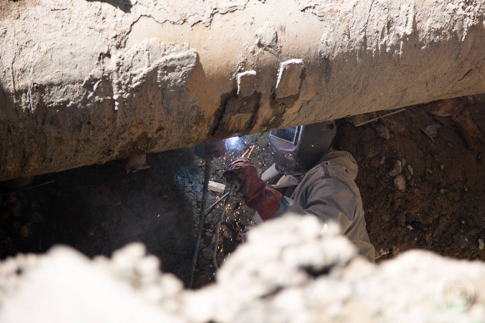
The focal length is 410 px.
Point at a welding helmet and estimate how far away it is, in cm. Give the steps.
Location: (300, 146)
Opposite edges: (274, 159), (336, 128)
Apparent span = √((336 - 274)² + (159 - 128)²) = 69 px
True span ≈ 31.3 cm
Distance = focal length · true span / apparent span = 410 · 31.3 / 69 = 186.0 cm
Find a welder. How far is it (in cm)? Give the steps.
Location: (306, 181)
Opposite edges: (237, 159), (362, 212)
Apparent span = √((362 - 237)² + (212 - 159)²) = 136 px
True span ≈ 57.2 cm
Distance = focal length · true span / apparent span = 410 · 57.2 / 136 = 172.4 cm
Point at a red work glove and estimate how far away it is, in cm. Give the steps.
Location: (254, 188)
Opposite edges: (232, 161), (275, 214)
Apparent span = √((275 - 232)² + (214 - 161)²) = 68 px
True span ≈ 27.2 cm
Distance = focal length · true span / apparent span = 410 · 27.2 / 68 = 164.0 cm
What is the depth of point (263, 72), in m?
1.202
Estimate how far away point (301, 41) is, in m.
1.229
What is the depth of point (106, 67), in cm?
107.5
